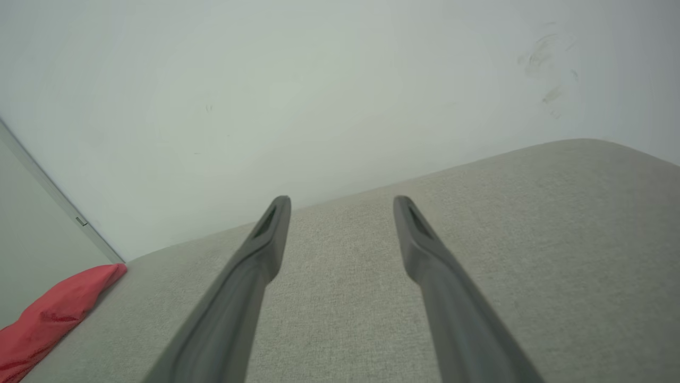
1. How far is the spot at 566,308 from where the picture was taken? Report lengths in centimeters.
about 19.6 centimeters
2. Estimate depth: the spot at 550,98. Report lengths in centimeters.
about 53.8 centimeters
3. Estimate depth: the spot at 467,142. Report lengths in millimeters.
about 601 millimeters
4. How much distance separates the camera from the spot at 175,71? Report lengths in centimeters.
about 60.2 centimeters
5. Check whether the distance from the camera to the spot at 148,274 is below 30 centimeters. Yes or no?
no
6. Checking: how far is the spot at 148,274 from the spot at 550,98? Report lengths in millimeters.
about 913 millimeters
